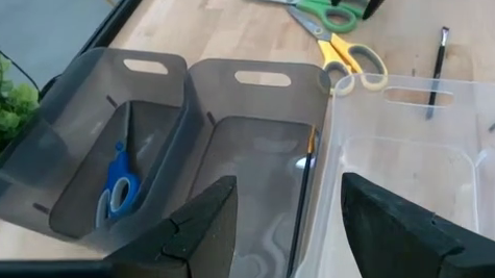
If air were blown at the blue-handled scissors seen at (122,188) from the photo's middle outward, which way would the blue-handled scissors be pushed, right or left?
left
If you ran np.flipud on the photo, which side would the blue-handled scissors appear on, right or left?
left
